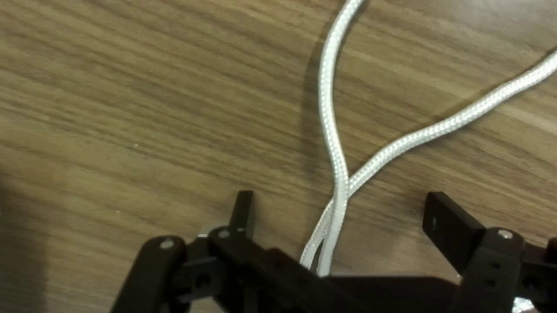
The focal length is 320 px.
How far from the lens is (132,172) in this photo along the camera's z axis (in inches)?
5.91

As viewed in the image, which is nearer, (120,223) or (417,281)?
(417,281)

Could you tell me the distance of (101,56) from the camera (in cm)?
13.2

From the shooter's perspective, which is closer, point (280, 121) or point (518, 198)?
point (280, 121)

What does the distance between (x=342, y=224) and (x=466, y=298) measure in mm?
91

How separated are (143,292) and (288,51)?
0.338 ft

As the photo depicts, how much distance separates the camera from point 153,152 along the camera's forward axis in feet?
0.48

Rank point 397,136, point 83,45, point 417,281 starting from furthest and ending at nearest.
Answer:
point 397,136 > point 83,45 > point 417,281

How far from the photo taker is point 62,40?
129mm

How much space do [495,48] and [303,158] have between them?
3.77 inches

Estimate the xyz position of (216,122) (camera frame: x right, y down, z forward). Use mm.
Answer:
(-29, -16, 144)

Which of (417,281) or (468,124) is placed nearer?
(417,281)

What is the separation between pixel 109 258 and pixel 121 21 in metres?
0.12

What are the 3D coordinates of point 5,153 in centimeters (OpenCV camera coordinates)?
(-12.4, -0.2, 14.4)

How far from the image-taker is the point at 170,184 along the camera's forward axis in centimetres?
15.3

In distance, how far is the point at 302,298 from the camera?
0.08 m

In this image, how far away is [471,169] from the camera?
158 millimetres

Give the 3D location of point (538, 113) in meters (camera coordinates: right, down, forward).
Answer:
(0.121, -0.021, 0.150)

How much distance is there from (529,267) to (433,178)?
5.7 cm

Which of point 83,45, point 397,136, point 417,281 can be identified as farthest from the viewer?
point 397,136

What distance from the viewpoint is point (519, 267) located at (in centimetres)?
9.1

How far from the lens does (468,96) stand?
0.14 meters

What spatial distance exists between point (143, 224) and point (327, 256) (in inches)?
3.72
